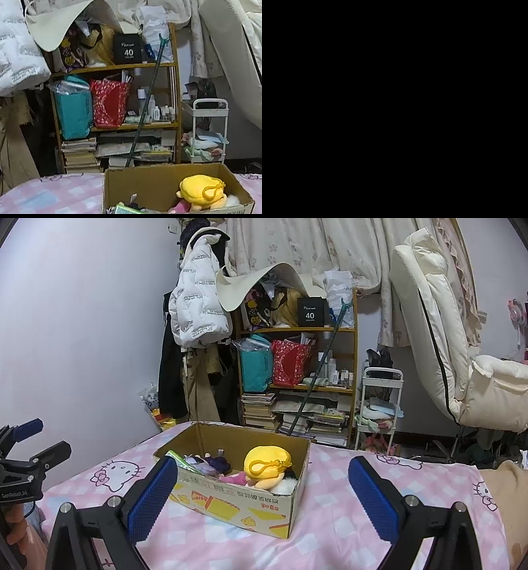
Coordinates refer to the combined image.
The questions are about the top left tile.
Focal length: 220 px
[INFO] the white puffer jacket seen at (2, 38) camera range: 30.9 inches.
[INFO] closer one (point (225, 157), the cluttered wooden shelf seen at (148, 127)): The cluttered wooden shelf seen at (148, 127).
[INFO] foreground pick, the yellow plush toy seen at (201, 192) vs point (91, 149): The yellow plush toy seen at (201, 192).
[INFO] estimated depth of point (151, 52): 45.9 inches.
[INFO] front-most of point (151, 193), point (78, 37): Point (151, 193).
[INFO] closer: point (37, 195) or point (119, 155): Point (37, 195).
